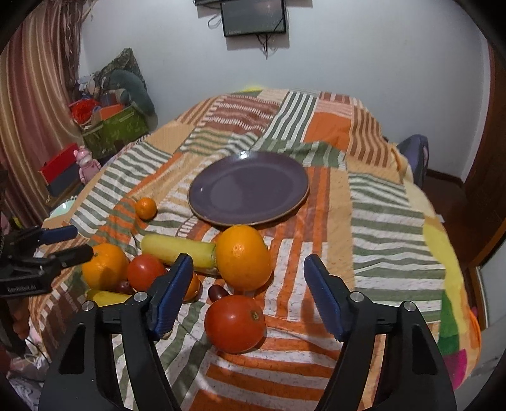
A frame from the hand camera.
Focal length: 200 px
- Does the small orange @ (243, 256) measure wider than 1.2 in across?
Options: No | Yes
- Yes
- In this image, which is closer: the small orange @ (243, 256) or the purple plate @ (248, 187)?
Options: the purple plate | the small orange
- the small orange
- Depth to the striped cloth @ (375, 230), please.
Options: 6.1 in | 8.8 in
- 8.8 in
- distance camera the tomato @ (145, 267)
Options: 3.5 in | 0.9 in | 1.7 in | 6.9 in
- 6.9 in
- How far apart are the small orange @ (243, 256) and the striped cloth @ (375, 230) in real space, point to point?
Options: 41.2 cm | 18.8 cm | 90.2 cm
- 18.8 cm
